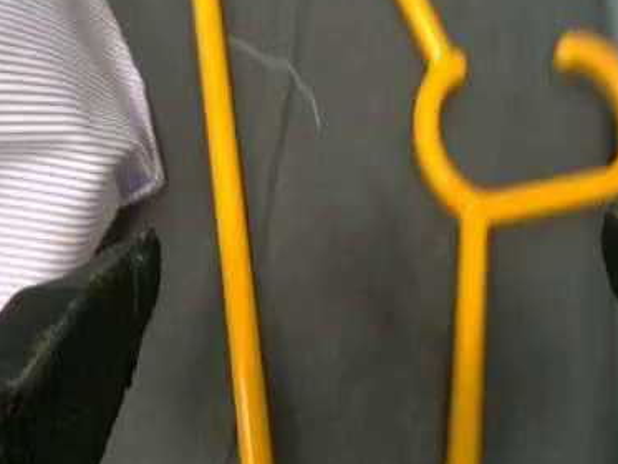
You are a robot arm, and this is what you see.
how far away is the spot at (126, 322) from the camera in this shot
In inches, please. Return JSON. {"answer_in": 4.2}
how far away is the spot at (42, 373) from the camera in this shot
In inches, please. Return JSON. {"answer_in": 3.1}
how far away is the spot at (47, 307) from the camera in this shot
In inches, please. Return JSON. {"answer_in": 3.6}
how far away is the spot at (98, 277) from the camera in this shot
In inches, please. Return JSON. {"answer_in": 3.9}
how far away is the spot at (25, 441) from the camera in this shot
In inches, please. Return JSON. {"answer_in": 3.0}
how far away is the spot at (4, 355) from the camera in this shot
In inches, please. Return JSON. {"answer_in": 3.2}
